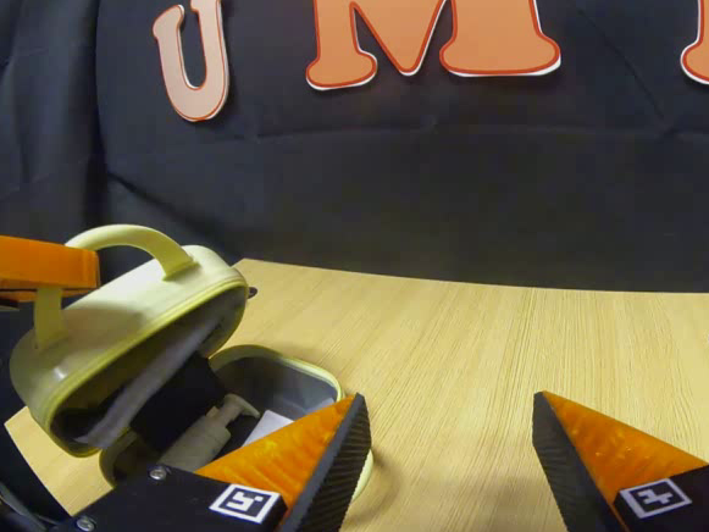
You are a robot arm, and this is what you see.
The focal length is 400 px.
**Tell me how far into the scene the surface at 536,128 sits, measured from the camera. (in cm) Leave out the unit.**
42.1

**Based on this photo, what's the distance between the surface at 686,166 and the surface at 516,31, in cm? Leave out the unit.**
29.4

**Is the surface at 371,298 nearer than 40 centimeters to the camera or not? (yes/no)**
no

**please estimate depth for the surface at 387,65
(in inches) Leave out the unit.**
18.1

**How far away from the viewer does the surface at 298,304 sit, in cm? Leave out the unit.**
68.7

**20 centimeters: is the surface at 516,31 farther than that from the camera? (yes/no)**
yes

